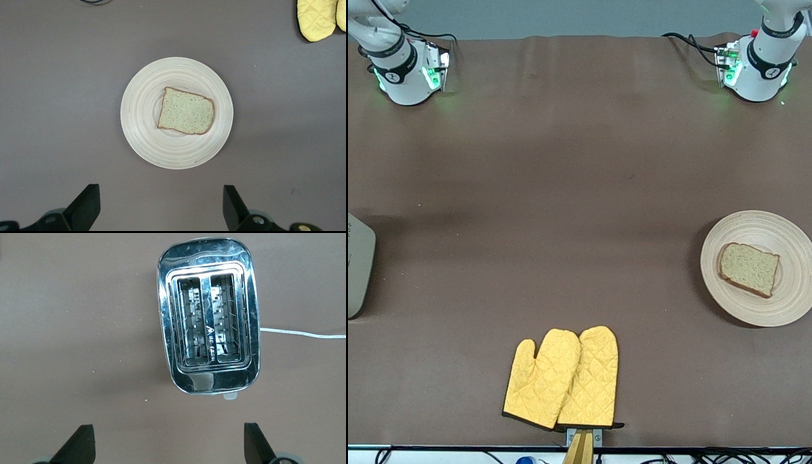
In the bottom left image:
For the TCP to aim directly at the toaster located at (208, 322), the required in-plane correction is 4.9 centimetres right and 5.2 centimetres up.
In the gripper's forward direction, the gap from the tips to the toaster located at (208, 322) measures 24.9 centimetres.
